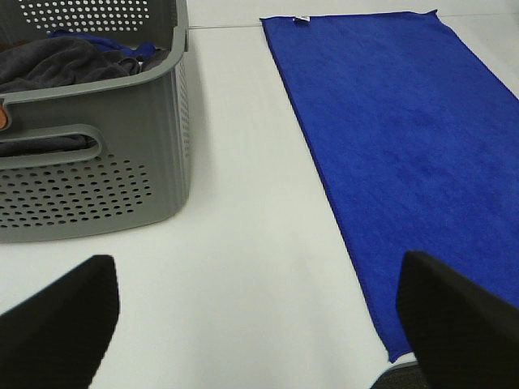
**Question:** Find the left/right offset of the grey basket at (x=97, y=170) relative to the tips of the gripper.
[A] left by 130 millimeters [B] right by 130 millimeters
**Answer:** A

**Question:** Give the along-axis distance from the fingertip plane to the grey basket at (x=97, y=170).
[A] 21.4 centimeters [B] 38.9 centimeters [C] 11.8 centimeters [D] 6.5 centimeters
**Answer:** A

